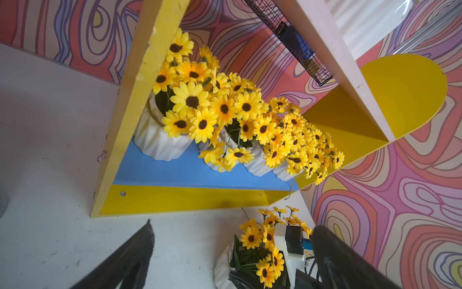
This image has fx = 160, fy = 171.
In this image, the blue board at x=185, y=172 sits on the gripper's left.
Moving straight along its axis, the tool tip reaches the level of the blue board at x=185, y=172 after 6.7 inches.
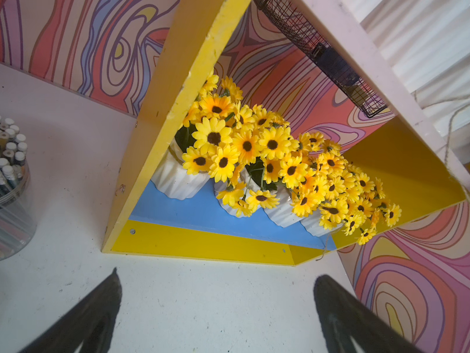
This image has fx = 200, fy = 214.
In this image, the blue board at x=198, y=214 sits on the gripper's left.
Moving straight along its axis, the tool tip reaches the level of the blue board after 7.5 inches.
